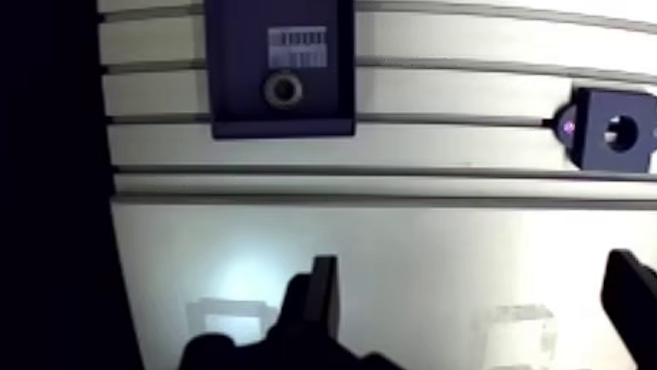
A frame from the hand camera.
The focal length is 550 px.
Listing them right to left as the camera sees them, which should I name first, the housing or the bearing?
The housing.
Say the housing is blown rightward. Does it drift toward the middle or the edge of the image?
The edge.
